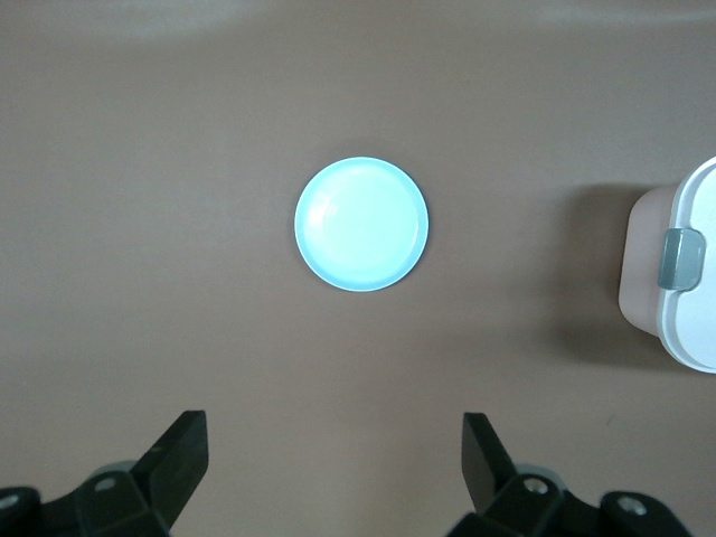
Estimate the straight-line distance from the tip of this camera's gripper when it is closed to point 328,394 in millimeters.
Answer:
494

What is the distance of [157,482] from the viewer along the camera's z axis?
11.6 cm

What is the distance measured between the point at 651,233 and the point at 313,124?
0.458 metres

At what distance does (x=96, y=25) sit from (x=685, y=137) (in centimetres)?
84.3

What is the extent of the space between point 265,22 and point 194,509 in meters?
0.733

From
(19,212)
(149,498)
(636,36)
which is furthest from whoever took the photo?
(19,212)

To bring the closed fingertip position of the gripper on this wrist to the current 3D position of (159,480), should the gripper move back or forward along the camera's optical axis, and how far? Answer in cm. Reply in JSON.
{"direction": "back", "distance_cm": 4.7}

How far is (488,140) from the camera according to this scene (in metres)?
0.604

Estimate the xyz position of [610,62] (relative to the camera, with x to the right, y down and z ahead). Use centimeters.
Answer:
(34.1, -29.0, 58.9)

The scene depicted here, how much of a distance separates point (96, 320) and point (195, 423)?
24.27 inches

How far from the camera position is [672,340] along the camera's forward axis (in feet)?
1.536

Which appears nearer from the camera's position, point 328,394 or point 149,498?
point 149,498

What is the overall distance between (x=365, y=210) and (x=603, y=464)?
1.676ft

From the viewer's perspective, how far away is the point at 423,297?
626 mm

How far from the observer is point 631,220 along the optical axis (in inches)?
22.90

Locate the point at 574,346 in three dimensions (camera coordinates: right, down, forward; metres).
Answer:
(0.307, 0.105, 0.621)

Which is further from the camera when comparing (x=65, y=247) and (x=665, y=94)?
(x=65, y=247)

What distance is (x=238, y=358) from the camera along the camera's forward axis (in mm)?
645

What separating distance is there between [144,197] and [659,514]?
680 millimetres

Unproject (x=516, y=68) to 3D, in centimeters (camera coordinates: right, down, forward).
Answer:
(21.4, -28.3, 59.5)

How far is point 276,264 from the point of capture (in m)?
0.631

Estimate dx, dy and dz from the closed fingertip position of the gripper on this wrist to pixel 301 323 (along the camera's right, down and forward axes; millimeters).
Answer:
(-78, 12, 472)

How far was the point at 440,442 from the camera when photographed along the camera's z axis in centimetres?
64.1

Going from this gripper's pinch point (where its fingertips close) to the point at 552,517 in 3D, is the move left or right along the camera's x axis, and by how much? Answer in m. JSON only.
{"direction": "right", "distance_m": 0.052}

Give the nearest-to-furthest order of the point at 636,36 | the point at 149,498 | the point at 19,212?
the point at 149,498, the point at 636,36, the point at 19,212

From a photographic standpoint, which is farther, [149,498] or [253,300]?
[253,300]

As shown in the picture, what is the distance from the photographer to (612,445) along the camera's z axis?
63.0cm
